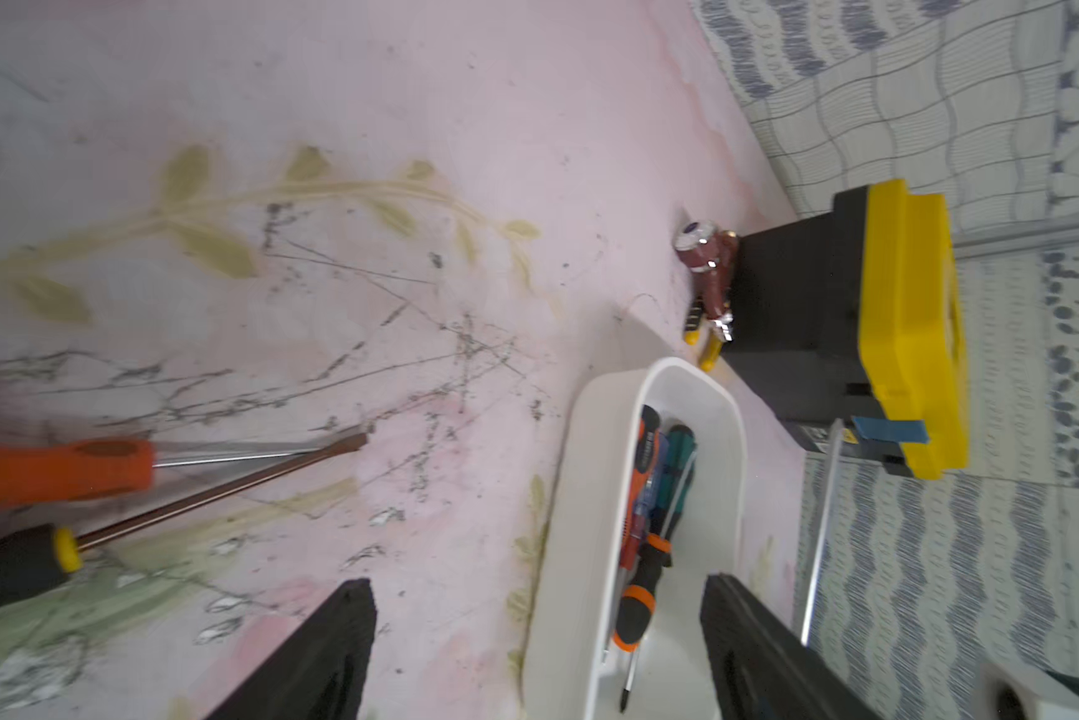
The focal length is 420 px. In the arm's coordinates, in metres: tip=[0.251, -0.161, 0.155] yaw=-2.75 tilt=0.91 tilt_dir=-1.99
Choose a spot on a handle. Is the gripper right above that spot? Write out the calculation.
Handle: pixel (104, 476)
Where the gripper would land: (335, 504)
Gap right in the picture ~ -0.076 m
Gap up in the picture ~ 0.022 m
Picture right, in the arm's axes = (cos(yaw), sin(yaw)) = (cos(-2.75), sin(-2.75)) = (-0.924, -0.382)
Picture up, in the arm's axes = (-sin(yaw), cos(yaw)) = (0.382, -0.924)
Move = gap right * picture right + gap up * picture up = -0.076 * (-0.924, -0.382) + 0.022 * (0.382, -0.924) = (0.079, 0.009) m
Goal = tip + move = (0.251, -0.161) + (0.079, 0.009) = (0.330, -0.152) m
Length of the move = sqrt(0.079**2 + 0.009**2) = 0.080 m
Lined up (within 0.02 m)? 0.080 >= 0.02, so no
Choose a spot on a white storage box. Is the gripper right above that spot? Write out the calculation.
White storage box: pixel (569, 687)
Where the gripper would land: (335, 504)
Gap right in the picture ~ 0.107 m
Gap up in the picture ~ -0.097 m
Picture right, in the arm's axes = (cos(yaw), sin(yaw)) = (cos(-2.75), sin(-2.75)) = (-0.924, -0.382)
Picture up, in the arm's axes = (-sin(yaw), cos(yaw)) = (0.382, -0.924)
Move = gap right * picture right + gap up * picture up = 0.107 * (-0.924, -0.382) + (-0.097) * (0.382, -0.924) = (-0.136, 0.049) m
Goal = tip + move = (0.251, -0.161) + (-0.136, 0.049) = (0.115, -0.112) m
Length of the move = sqrt((-0.136)**2 + 0.049**2) = 0.145 m
Lined up (within 0.02 m)? 0.145 >= 0.02, so no
